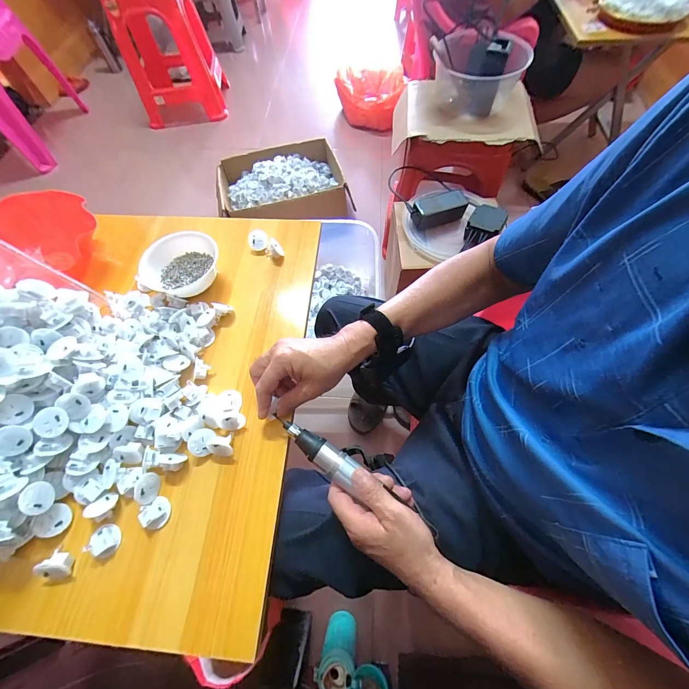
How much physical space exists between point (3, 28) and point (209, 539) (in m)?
1.916

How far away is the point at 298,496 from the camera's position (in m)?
0.403

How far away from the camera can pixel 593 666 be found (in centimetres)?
24.5

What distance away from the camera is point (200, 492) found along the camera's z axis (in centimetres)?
37.4

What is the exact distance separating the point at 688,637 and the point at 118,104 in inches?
94.28

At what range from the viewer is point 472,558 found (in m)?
0.365

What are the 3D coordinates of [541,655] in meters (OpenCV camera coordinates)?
(0.162, 0.255, 0.257)

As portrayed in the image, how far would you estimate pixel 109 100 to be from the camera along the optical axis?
1.566 m

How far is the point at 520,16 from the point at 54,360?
122.3cm

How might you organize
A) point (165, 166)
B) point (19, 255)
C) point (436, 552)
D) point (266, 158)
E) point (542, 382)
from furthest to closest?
1. point (165, 166)
2. point (266, 158)
3. point (19, 255)
4. point (436, 552)
5. point (542, 382)

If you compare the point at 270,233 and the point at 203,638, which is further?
the point at 270,233

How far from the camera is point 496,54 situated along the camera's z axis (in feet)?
2.266

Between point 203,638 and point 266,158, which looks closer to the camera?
point 203,638

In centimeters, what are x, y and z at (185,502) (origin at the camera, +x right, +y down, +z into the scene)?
(-18.9, 18.7, 37.0)

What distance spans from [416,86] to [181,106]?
1.064 m

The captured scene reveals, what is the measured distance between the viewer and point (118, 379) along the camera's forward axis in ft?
1.293

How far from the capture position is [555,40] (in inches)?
35.04

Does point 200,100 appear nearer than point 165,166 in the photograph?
Yes

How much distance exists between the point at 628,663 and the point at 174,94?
6.110 ft

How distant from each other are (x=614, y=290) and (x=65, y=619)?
1.904 feet

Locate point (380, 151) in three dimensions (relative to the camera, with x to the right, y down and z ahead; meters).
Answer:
(0.159, -0.845, 1.364)

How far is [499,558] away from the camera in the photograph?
35.6 centimetres

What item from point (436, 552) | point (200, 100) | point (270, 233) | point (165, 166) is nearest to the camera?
point (436, 552)
